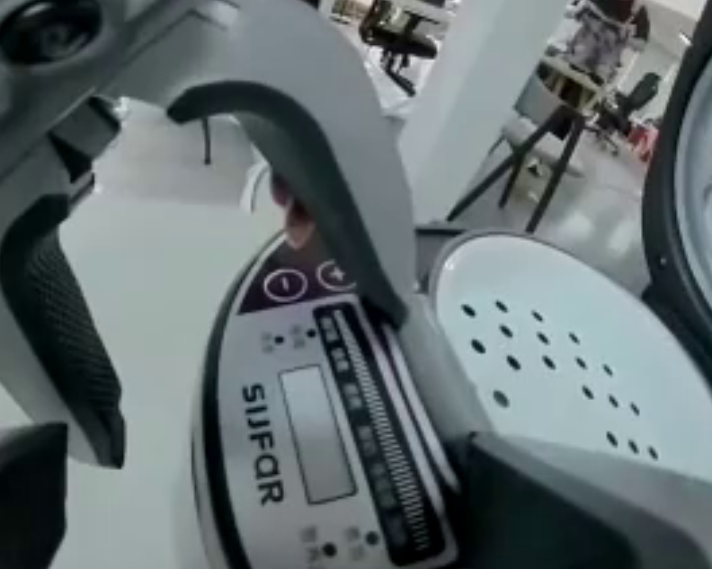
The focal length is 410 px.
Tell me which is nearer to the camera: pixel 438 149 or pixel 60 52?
pixel 60 52

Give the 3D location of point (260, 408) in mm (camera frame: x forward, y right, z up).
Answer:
(115, -27, -37)

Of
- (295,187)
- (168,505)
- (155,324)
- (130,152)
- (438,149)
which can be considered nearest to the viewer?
(295,187)

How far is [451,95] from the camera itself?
1.266 metres

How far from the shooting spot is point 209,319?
1.221ft

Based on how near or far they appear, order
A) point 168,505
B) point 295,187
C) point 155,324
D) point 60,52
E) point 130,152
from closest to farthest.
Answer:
1. point 60,52
2. point 295,187
3. point 168,505
4. point 155,324
5. point 130,152

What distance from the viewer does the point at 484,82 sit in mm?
1236

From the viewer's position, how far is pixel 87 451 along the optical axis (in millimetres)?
115

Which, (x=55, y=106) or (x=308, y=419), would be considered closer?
(x=55, y=106)

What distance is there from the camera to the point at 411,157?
147.8 centimetres

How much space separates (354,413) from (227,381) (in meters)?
0.039

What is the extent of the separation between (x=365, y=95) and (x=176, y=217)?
40.7cm

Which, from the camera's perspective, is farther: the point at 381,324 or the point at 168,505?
the point at 168,505

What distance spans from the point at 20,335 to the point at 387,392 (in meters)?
0.111

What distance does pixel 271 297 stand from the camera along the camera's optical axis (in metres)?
0.143

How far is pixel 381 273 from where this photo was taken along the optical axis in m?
0.133

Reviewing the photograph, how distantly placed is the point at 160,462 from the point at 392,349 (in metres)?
0.231

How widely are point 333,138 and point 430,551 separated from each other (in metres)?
0.111

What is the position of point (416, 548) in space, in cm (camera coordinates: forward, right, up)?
(9.6, 1.7, -6.6)

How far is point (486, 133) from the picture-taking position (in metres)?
1.404

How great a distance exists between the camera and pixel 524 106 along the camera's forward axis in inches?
54.31

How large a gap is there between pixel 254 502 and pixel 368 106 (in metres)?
0.113

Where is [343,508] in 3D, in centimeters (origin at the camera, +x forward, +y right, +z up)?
(10.0, -0.1, -5.8)
